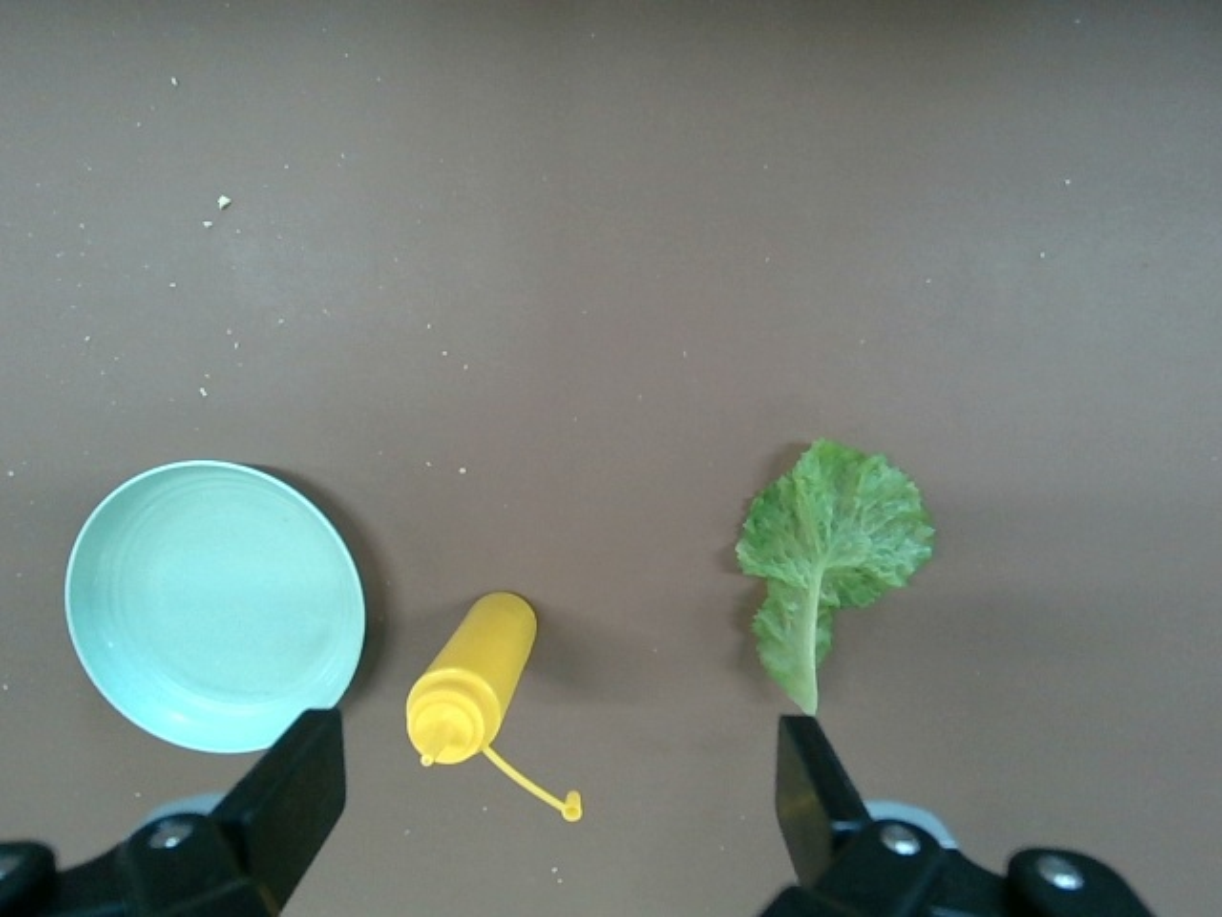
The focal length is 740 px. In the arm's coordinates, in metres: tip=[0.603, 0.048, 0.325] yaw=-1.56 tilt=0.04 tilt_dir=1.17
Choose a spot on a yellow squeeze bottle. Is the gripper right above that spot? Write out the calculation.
Yellow squeeze bottle: at (461, 698)
Where the gripper would land: (611, 501)
Offset right in the image ≈ -0.069 m
Offset up in the image ≈ -0.072 m
Image right, in the arm's axes = (cos(yaw), sin(yaw)) = (cos(-1.56), sin(-1.56)) = (0.011, -1.000)
Image up, in the arm's axes = (-sin(yaw), cos(yaw)) = (1.000, 0.011)
Move = offset right × image right + offset up × image up = -0.069 × (0.011, -1.000) + (-0.072) × (1.000, 0.011) = (-0.073, 0.068) m
New position = tip + move = (0.603, 0.048) + (-0.073, 0.068) = (0.530, 0.116) m
Length of the move = √((-0.073)² + 0.068²) = 0.100 m
Lined up (within 0.02 m)? 0.100 ≥ 0.02, so no
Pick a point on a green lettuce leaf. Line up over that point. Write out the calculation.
Green lettuce leaf: at (837, 533)
Where the gripper would land: (611, 501)
Offset right in the image ≈ 0.145 m
Offset up in the image ≈ -0.020 m
Image right, in the arm's axes = (cos(yaw), sin(yaw)) = (cos(-1.56), sin(-1.56)) = (0.011, -1.000)
Image up, in the arm's axes = (-sin(yaw), cos(yaw)) = (1.000, 0.011)
Move = offset right × image right + offset up × image up = 0.145 × (0.011, -1.000) + (-0.020) × (1.000, 0.011) = (-0.018, -0.145) m
New position = tip + move = (0.603, 0.048) + (-0.018, -0.145) = (0.585, -0.097) m
Length of the move = √((-0.018)² + (-0.145)²) = 0.146 m
Lined up already (within 0.02 m)? 0.146 ≥ 0.02, so no
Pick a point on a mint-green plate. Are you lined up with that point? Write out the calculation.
Mint-green plate: at (214, 597)
Where the gripper would land: (611, 501)
Offset right in the image ≈ -0.271 m
Offset up in the image ≈ -0.063 m
Image right, in the arm's axes = (cos(yaw), sin(yaw)) = (cos(-1.56), sin(-1.56)) = (0.011, -1.000)
Image up, in the arm's axes = (-sin(yaw), cos(yaw)) = (1.000, 0.011)
Move = offset right × image right + offset up × image up = -0.271 × (0.011, -1.000) + (-0.063) × (1.000, 0.011) = (-0.066, 0.270) m
New position = tip + move = (0.603, 0.048) + (-0.066, 0.270) = (0.537, 0.318) m
Length of the move = √((-0.066)² + 0.270²) = 0.278 m
Lined up (within 0.02 m)? 0.278 ≥ 0.02, so no
